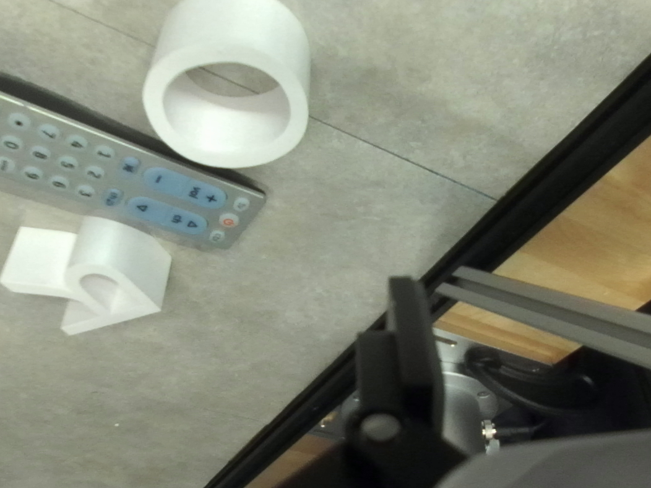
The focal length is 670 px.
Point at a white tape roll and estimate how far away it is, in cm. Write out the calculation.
Position in the image: (227, 26)
Edges: (148, 73), (309, 81)
Apparent span = √((309 - 148)² + (81 - 73)²) = 161 px
Actual span ≈ 6.2 cm
Depth = focal length × actual span / apparent span = 670 × 6.2 / 161 = 25.8 cm
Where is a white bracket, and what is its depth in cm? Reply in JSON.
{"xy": [103, 265], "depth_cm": 34.5}
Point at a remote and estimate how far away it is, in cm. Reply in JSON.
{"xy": [70, 158], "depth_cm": 30.7}
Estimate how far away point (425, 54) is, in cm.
29.8
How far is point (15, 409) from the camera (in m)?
0.544
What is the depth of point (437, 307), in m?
0.419
